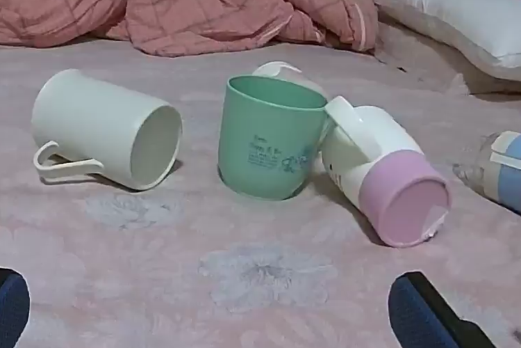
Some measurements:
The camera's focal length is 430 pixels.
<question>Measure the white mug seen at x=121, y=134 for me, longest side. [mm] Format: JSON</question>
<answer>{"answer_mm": 131}</answer>
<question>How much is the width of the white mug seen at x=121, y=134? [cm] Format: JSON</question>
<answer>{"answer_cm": 7.5}</answer>
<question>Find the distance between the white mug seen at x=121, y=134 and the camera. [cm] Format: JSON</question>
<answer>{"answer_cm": 31.3}</answer>
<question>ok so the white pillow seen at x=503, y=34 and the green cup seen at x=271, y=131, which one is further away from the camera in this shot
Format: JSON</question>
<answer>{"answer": "white pillow"}</answer>
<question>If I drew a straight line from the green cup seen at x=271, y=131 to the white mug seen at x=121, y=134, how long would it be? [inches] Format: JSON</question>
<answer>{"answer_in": 4.5}</answer>
